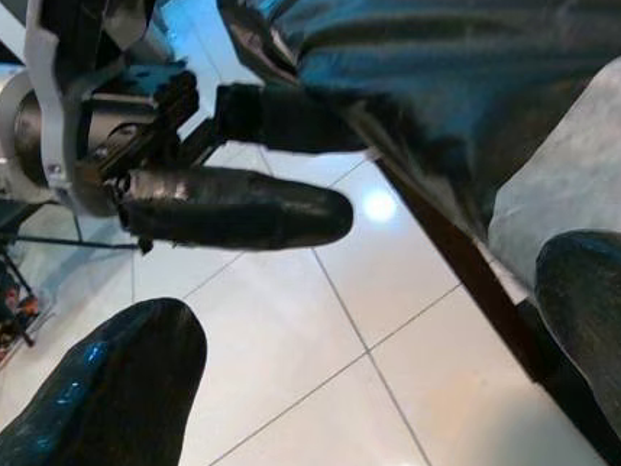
the point at (545,74) or the point at (605,238) farther away	The point at (545,74).
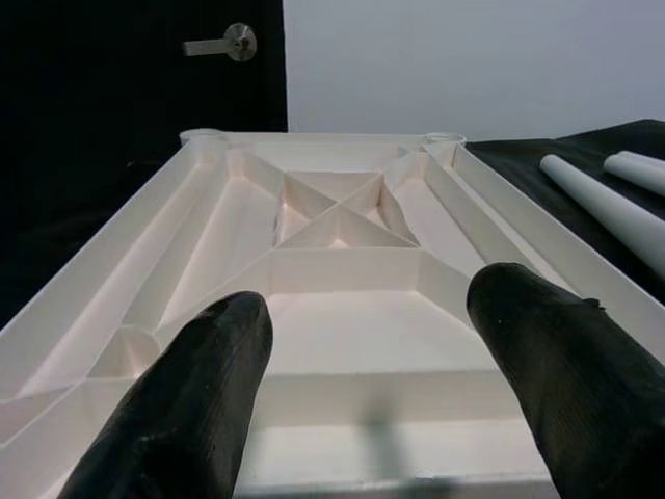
the point at (376,464) or the point at (190,163) farther away	The point at (190,163).
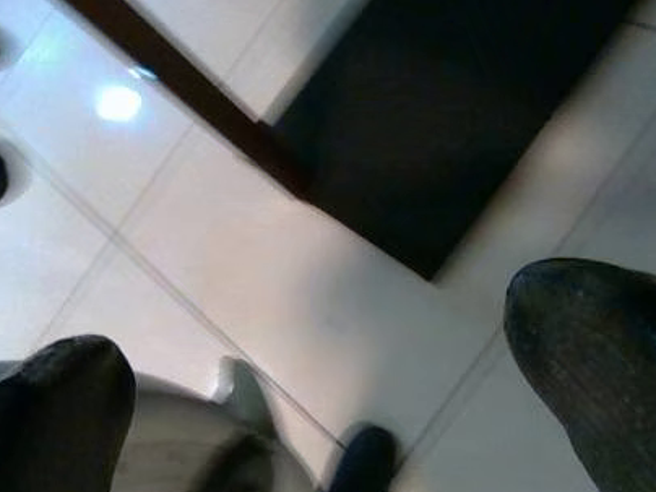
the point at (96,182) or the point at (275,241) farther away	The point at (96,182).
